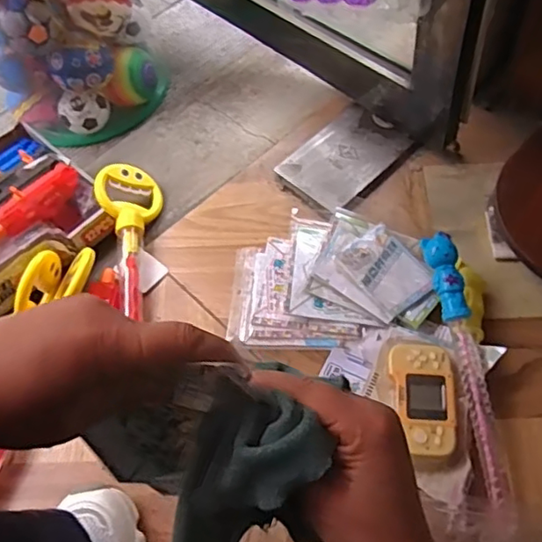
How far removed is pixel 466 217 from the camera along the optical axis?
0.83m

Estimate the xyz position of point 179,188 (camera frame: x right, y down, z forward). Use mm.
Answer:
(-146, -133, 939)

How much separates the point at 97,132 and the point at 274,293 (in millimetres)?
538

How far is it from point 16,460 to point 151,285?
0.27 metres

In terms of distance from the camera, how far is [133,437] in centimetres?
38.2

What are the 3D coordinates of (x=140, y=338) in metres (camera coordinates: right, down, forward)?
(-0.061, 0.031, 0.281)

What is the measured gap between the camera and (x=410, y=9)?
700mm

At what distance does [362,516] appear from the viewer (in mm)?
293

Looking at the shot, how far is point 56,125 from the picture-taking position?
1.11 metres

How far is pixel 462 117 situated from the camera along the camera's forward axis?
0.84m

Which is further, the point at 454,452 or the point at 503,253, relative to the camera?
the point at 503,253

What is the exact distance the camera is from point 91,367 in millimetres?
279

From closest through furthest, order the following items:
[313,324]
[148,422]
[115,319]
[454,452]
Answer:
1. [115,319]
2. [148,422]
3. [454,452]
4. [313,324]

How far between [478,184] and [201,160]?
1.457 ft

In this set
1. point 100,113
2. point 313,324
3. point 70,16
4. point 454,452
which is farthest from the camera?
point 100,113

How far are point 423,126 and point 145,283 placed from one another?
19.24 inches

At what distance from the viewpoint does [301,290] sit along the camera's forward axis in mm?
776

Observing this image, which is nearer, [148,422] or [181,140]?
[148,422]

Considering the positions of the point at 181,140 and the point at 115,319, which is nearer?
the point at 115,319

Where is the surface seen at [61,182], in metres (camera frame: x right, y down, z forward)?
(-0.307, -0.131, 0.870)

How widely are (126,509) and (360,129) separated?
63.2 centimetres

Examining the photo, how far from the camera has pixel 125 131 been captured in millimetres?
1128

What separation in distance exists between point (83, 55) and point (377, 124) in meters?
0.50
